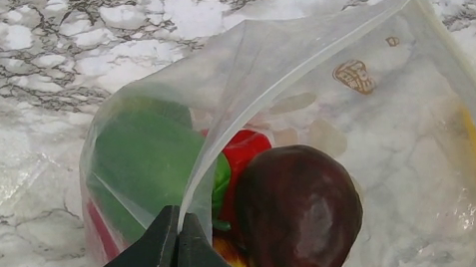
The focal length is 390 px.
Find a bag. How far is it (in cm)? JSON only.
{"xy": [427, 233], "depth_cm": 42.5}
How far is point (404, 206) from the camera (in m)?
0.42
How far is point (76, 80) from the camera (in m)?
0.33
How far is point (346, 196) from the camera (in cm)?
21.7
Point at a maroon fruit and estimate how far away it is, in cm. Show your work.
Location: (298, 207)
Endpoints: (235, 202), (360, 227)
Size in the image = sqrt((360 - 235)^2 + (227 - 202)^2) = 127 px
Real size: about 7.2 cm
Depth = focal length * real size / size in the image = 390 * 7.2 / 127 = 22.1 cm
